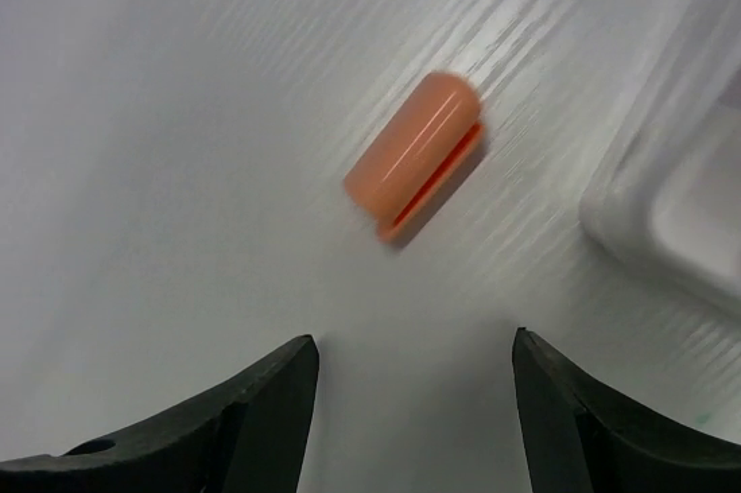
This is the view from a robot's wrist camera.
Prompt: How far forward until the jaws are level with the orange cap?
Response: Around 0.028m to go.

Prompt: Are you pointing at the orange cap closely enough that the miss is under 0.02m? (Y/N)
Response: N

